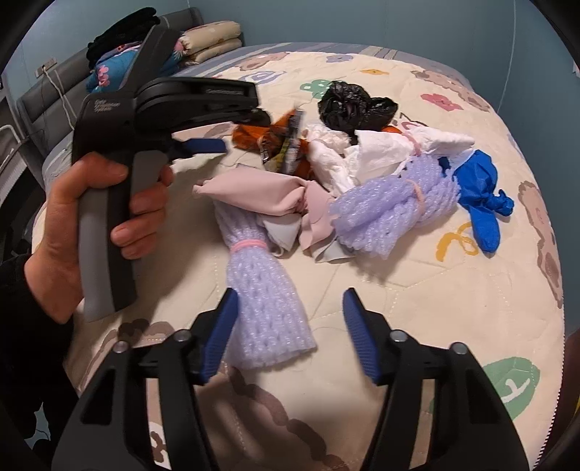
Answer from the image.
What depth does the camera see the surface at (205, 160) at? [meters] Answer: 0.250 meters
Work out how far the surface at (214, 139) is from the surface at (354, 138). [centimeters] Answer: 15.8 centimeters
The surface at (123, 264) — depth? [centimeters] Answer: 10.8 centimeters
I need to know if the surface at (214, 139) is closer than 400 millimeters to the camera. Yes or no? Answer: Yes
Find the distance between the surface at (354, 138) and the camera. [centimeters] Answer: 21.1 centimeters
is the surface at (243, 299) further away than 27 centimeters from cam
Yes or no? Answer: No
